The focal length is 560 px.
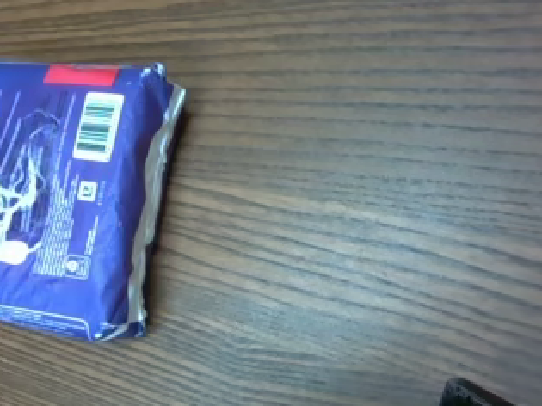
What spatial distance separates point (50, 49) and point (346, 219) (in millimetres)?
203

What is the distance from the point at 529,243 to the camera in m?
0.269

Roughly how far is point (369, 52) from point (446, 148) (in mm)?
62

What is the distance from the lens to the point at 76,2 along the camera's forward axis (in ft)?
1.081

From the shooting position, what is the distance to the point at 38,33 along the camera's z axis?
329 mm

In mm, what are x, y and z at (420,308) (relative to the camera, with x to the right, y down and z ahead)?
(65, 48, 268)

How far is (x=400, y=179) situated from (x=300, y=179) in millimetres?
46

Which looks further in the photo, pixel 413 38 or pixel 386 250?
pixel 413 38

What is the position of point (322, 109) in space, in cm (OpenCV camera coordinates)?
(2.5, -4.8, 29.4)

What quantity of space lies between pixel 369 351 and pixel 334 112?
0.117 metres

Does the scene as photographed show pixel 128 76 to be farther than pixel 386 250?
No

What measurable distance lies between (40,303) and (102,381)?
6.6 cm

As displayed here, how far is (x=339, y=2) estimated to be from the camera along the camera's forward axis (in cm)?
30.6

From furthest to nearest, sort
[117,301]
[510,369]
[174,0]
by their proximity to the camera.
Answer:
[174,0]
[510,369]
[117,301]

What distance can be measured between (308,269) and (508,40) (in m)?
0.144

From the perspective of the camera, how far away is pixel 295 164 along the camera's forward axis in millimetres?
290

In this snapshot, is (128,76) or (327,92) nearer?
(128,76)

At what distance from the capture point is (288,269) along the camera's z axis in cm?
27.9

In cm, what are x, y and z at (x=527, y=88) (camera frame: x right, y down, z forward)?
(11.6, -5.3, 28.4)

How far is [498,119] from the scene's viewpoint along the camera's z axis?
0.282m

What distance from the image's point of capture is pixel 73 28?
32.6 centimetres

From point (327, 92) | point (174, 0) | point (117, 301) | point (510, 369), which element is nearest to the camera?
point (117, 301)

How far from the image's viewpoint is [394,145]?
286mm
